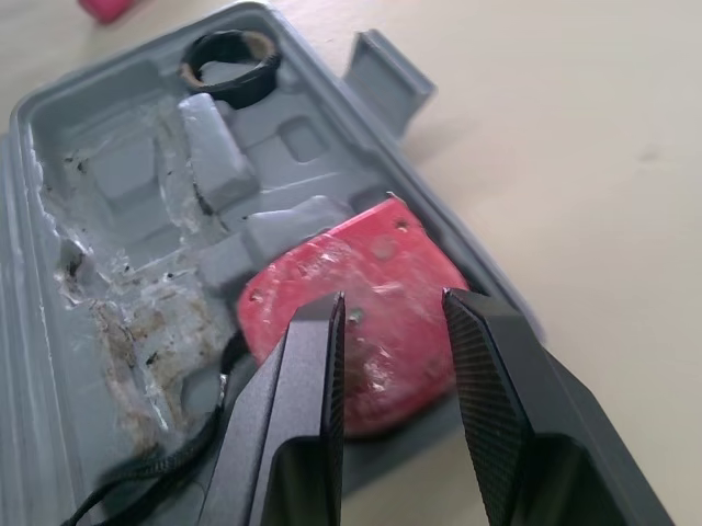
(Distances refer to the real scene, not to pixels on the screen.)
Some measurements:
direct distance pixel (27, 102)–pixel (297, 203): 13.2 cm
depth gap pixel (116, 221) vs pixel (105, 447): 5.0 cm
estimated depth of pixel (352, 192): 14.7 cm
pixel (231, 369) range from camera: 12.1 cm
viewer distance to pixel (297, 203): 14.7 cm
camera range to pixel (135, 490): 10.4 cm
